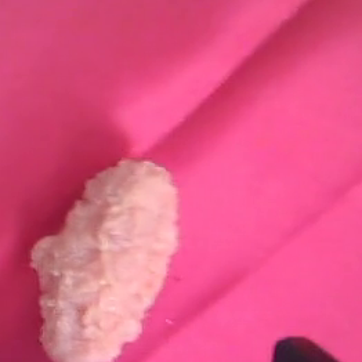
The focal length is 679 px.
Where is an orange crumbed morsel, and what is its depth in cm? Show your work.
Pixel: (108, 266)
Endpoints: (52, 361), (148, 162)
Apparent size = √((148 - 52)² + (361 - 162)²) = 221 px
Physical size ≈ 7.2 cm
Distance from the camera = focal length · physical size / apparent size = 679 · 7.2 / 221 = 22.1 cm
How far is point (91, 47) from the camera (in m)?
0.243
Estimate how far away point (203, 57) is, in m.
0.241
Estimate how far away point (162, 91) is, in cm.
24.1
